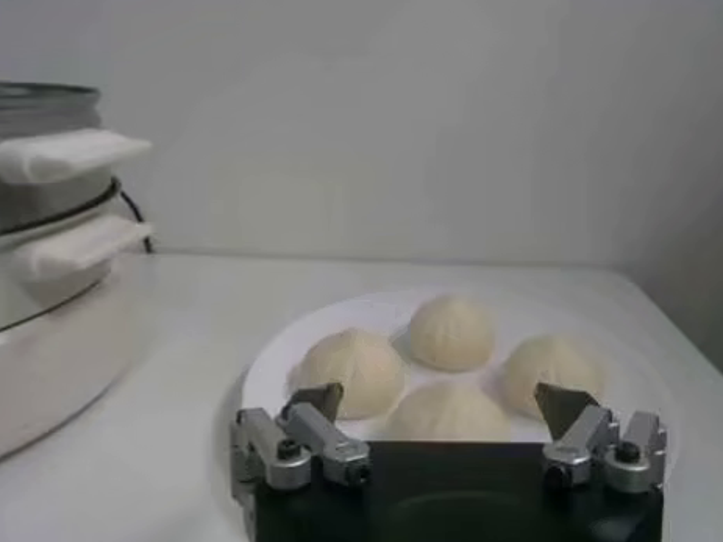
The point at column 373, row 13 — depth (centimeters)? 54.1 centimeters.
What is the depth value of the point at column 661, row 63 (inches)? 20.3 inches.
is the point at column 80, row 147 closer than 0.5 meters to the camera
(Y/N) Y.
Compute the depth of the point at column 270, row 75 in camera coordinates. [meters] 0.583 meters.
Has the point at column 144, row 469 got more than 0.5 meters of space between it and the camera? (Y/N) N.
